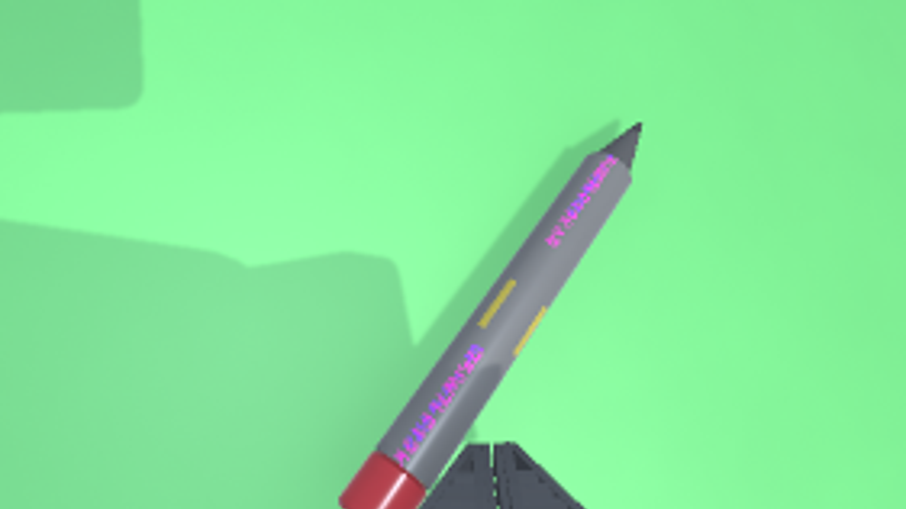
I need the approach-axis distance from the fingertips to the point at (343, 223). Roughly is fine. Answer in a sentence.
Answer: The fingertips would draw even with the point at (343, 223) after a forward move of 2 centimetres.
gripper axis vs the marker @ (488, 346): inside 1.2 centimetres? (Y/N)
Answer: N
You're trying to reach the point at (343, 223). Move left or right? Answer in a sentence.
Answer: The side of the gripper that the point at (343, 223) is on is the left.
